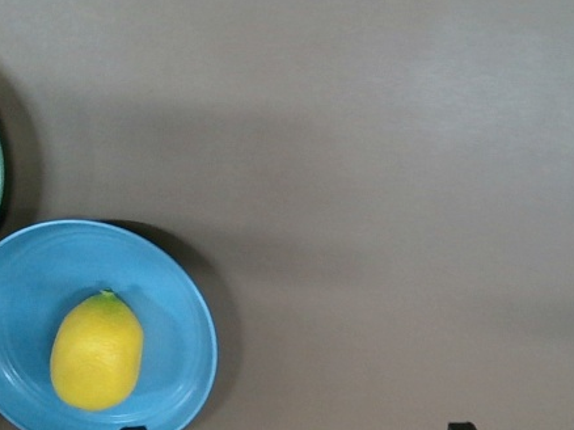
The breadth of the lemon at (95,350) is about 5.9 centimeters.
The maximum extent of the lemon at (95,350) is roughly 8.7 centimeters.
